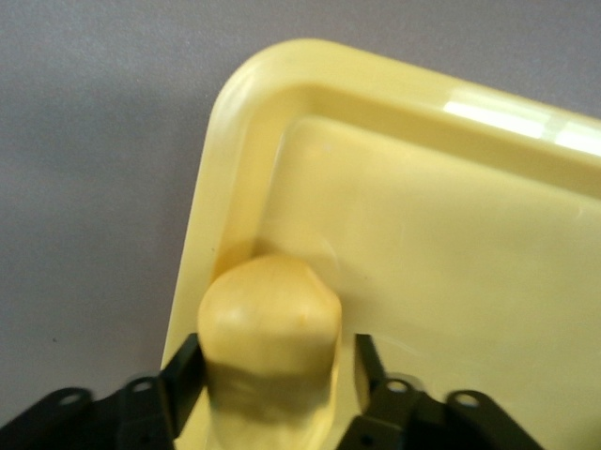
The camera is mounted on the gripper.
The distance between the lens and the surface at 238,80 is 14.0 cm.
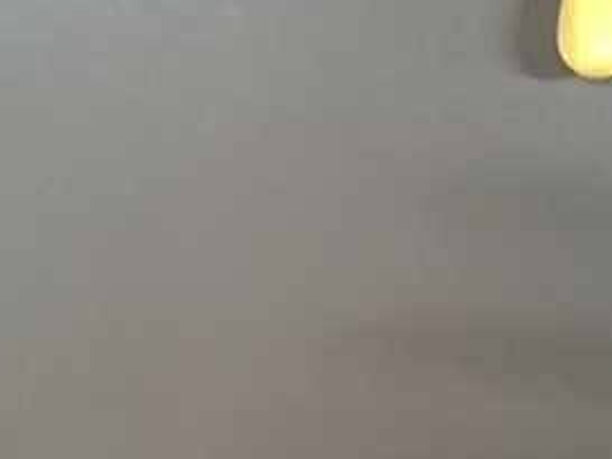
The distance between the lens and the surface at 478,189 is 60.2 cm.
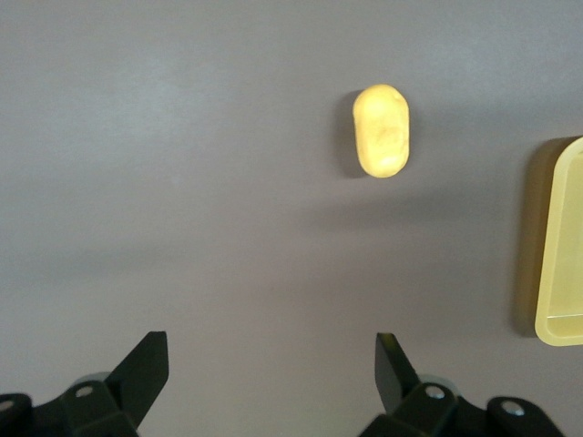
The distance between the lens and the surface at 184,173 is 40.1 cm.
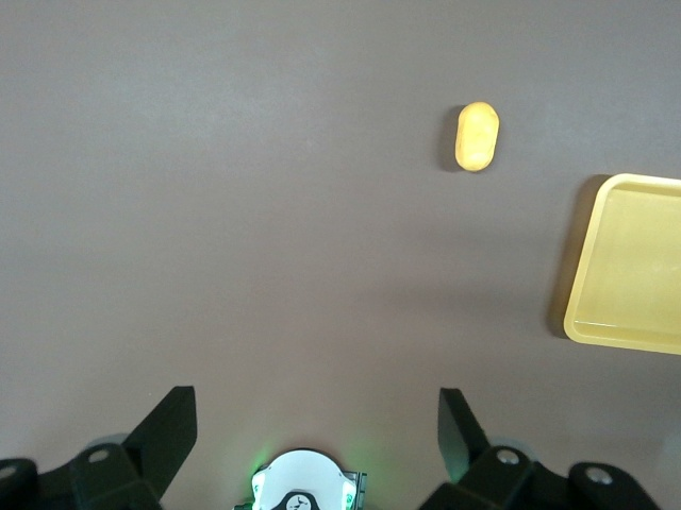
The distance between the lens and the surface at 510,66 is 56.9 cm.
